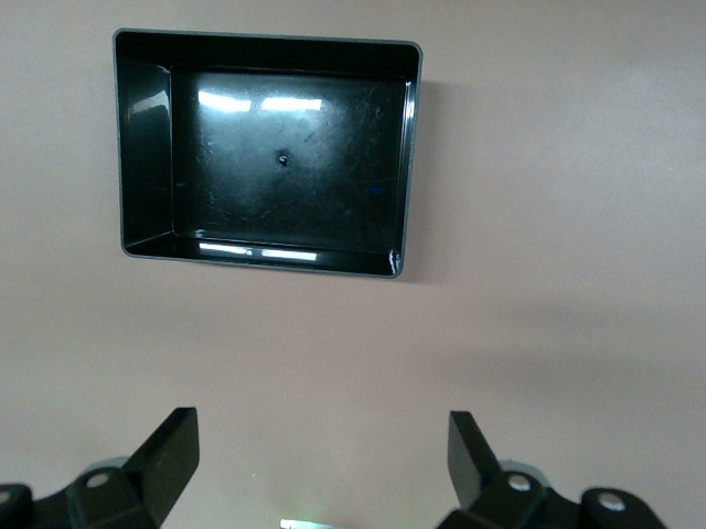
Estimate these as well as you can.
Let me know the depth of the spot at (149, 507). Tell me briefly.
It's roughly 114 mm from the lens.
The spot at (140, 42) is it farther from camera than the spot at (226, 166)? (yes/no)
No.
For this image, is the camera closer to the spot at (526, 42) or not, when compared with the spot at (115, 271)? (yes/no)
Yes.
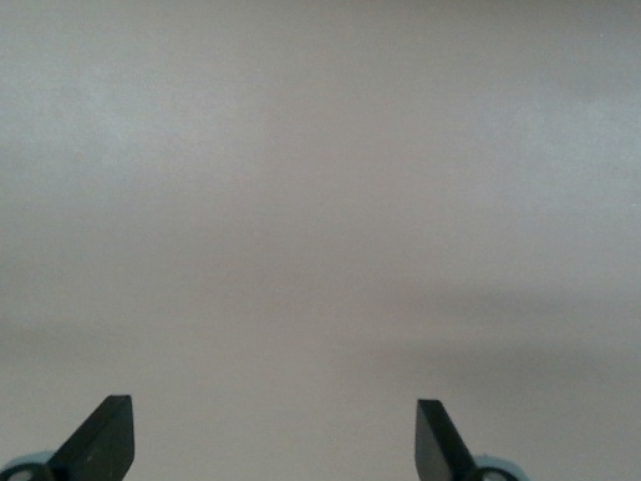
Let me know the depth of the spot at (25, 202). Tell me briefly.
It's roughly 539 mm from the lens.
